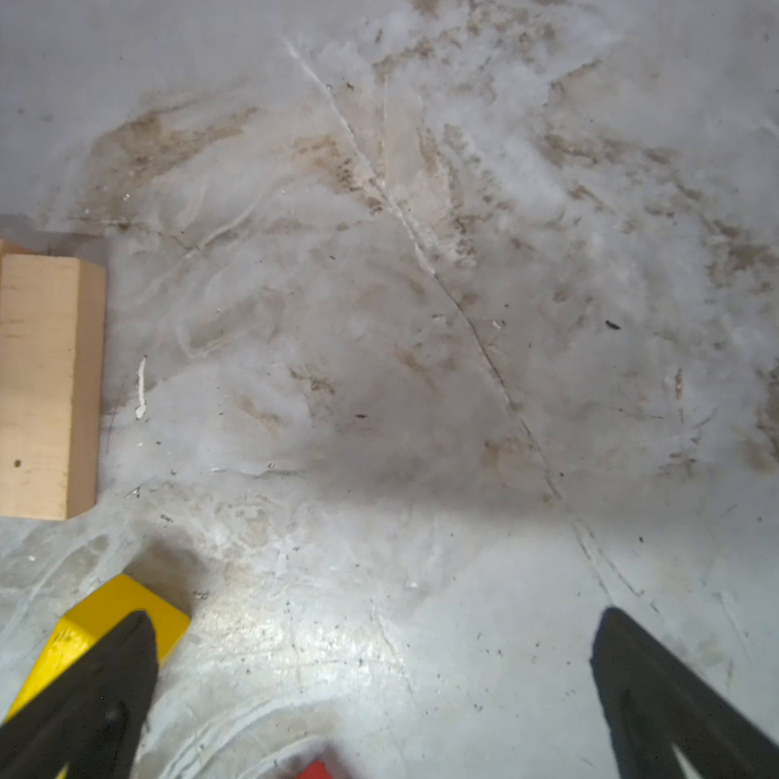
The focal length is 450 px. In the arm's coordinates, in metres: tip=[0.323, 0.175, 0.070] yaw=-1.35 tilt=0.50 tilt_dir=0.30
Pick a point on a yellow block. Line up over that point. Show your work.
Yellow block: pixel (121, 596)
Going straight down, the gripper lands at: (378, 548)
Error right in the image ~ -0.080 m
Error up in the image ~ -0.011 m
Image right, in the arm's axes = (cos(yaw), sin(yaw)) = (cos(-1.35), sin(-1.35)) = (0.219, -0.976)
Image up, in the arm's axes = (-sin(yaw), cos(yaw)) = (0.976, 0.219)
Move = error right * image right + error up * image up = -0.080 * (0.219, -0.976) + (-0.011) * (0.976, 0.219) = (-0.028, 0.076) m
New position = tip + move = (0.323, 0.175) + (-0.028, 0.076) = (0.295, 0.251) m
Distance to move = sqrt((-0.028)**2 + 0.076**2) = 0.081 m
Lined up already (within 0.02 m)? 0.081 >= 0.02, so no
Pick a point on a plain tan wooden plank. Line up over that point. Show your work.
Plain tan wooden plank: pixel (49, 288)
Going straight down, the gripper lands at: (378, 548)
Error right in the image ~ -0.098 m
Error up in the image ~ 0.078 m
Image right, in the arm's axes = (cos(yaw), sin(yaw)) = (cos(-1.35), sin(-1.35)) = (0.219, -0.976)
Image up, in the arm's axes = (-sin(yaw), cos(yaw)) = (0.976, 0.219)
Move = error right * image right + error up * image up = -0.098 * (0.219, -0.976) + 0.078 * (0.976, 0.219) = (0.055, 0.113) m
New position = tip + move = (0.323, 0.175) + (0.055, 0.113) = (0.378, 0.288) m
Distance to move = sqrt(0.055**2 + 0.113**2) = 0.126 m
Lined up already (within 0.02 m)? 0.126 >= 0.02, so no
